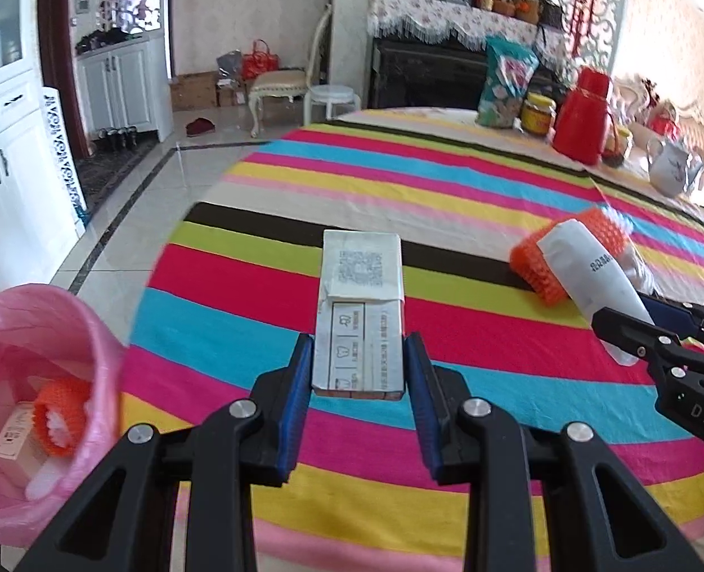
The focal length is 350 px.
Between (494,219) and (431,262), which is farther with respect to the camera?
(494,219)

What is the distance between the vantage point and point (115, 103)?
7.147 ft

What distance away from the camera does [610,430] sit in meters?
0.21

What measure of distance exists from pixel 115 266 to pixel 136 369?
152.2cm

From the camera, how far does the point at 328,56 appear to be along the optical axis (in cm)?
235.8

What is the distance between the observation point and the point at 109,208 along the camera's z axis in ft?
5.76

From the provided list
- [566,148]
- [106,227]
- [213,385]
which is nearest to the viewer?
[213,385]

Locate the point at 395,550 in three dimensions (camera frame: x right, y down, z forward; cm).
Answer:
(2.4, 15.9, 16.1)

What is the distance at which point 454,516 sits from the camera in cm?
17.7

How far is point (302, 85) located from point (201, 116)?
1.35 metres

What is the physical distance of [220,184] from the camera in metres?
0.46

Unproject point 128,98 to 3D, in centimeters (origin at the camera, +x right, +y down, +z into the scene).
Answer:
(-193.5, -154.9, 218.0)

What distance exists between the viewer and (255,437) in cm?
7.4

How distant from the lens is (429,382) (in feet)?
0.29

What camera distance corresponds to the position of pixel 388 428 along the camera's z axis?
225mm

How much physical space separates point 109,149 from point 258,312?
3.26 metres

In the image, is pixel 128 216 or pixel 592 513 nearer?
pixel 592 513

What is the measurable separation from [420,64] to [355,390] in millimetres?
2450

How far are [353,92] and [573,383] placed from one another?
2.69 m

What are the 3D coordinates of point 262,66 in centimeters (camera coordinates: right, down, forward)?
(-98.3, -232.9, 309.8)

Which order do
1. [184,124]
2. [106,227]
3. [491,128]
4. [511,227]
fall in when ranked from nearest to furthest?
[511,227], [491,128], [106,227], [184,124]

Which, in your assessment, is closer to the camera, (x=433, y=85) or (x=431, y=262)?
(x=431, y=262)

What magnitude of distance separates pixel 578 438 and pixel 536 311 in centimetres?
28.5
